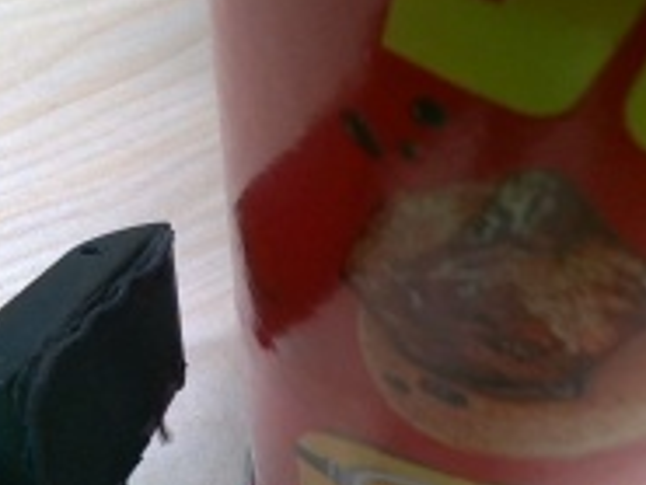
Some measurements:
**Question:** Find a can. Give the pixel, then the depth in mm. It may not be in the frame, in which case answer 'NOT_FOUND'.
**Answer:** column 577, row 162, 41 mm

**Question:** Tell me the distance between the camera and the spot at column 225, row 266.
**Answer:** 192 mm.

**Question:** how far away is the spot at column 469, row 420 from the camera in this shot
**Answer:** 70 mm.

